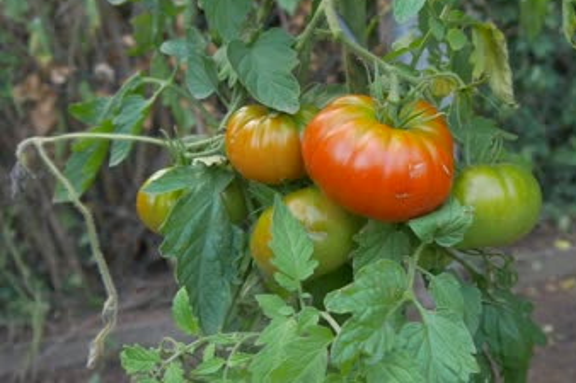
Looking at this photo, is the cluster of tomatoes near (362,177) or the green unripe tomato near (171,198) farther from where the picture was taken?

green unripe tomato

The orange ripening tomato near (380,159) is how far from the camera (centimeters)? A rough figure will do. Leave out the unit.

71

What depth would a depth sensor at the camera report for point (273,130) (centimeters)? A rough figure will do. Leave out the unit.

76

Depth to point (203,162), please. Answer in centimeters. A rough figure will do. Leave out the unit.

81

I'd like the distance from the camera to point (256,125). Answer in centimeters. A rough figure will do. Leave out the unit.

77

What is the distance between the camera and point (220,206) (centimeters)? A rough figure will do. Leave out the unit.

80

What is the direct line distance between the green unripe tomato near (171,198) and the cluster of tomatoes near (362,177) (centimeters)? A rough figure will do. Leave out the unit.

18

